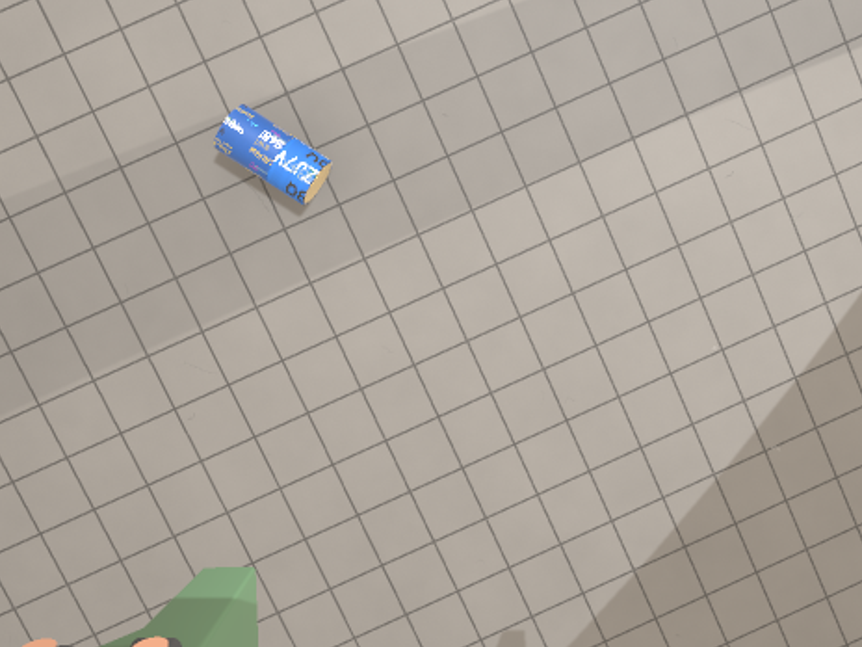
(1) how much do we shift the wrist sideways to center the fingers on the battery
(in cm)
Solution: left 11.8
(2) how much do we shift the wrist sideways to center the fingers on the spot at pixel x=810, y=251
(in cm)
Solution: right 15.6
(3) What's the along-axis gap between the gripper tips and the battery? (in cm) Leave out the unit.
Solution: 24.8
